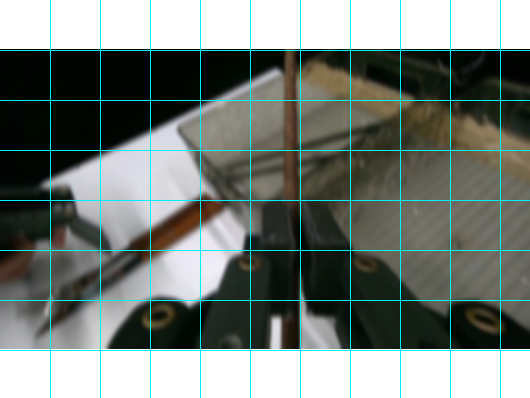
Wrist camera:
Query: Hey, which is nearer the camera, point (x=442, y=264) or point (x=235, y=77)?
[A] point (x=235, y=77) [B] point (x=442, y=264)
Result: B
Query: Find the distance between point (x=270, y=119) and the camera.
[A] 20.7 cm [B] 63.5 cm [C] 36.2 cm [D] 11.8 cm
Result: C
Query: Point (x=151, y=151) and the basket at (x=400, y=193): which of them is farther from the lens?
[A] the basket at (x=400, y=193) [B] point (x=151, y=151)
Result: B
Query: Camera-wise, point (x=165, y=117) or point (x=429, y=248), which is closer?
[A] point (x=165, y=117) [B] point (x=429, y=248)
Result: B
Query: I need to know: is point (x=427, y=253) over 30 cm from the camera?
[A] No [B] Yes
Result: A
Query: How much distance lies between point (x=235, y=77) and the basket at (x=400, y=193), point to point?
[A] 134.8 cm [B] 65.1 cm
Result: B
